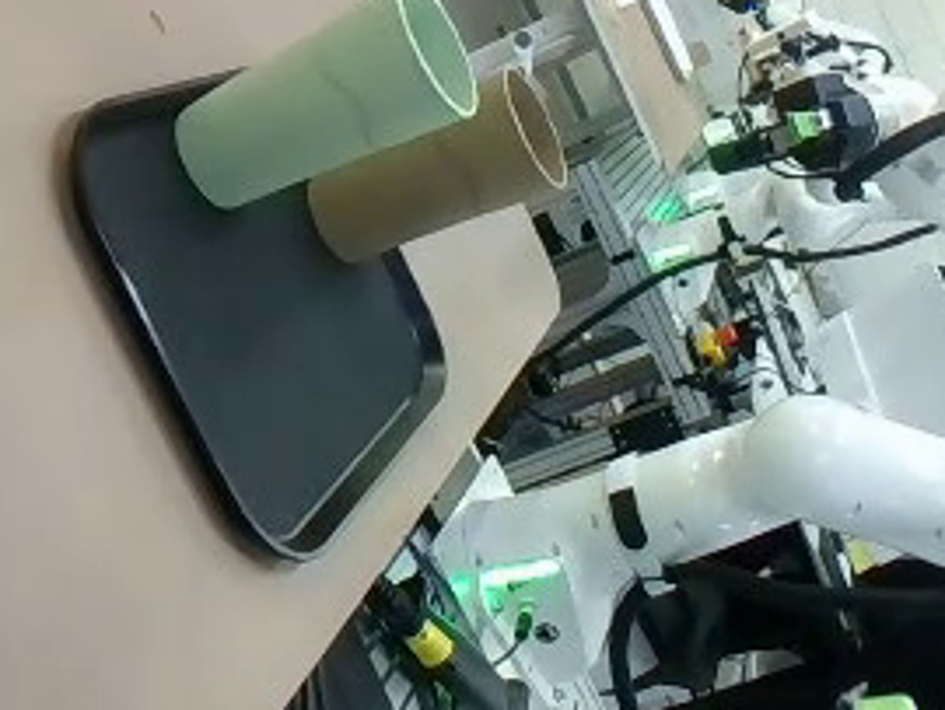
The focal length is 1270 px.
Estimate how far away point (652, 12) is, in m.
2.917
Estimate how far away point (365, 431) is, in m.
0.783
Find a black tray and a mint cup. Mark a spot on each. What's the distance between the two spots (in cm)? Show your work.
Black tray: at (292, 351), depth ≈ 73.7 cm
Mint cup: at (383, 78), depth ≈ 64.6 cm
Offset across the image ≈ 15.7 cm
Depth offset = 73.7 - 64.6 = 9.1 cm
Total distance = √(offset across the image² + depth offset²) = √(15.7² + 9.1²) = 18.1 cm
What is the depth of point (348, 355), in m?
0.806
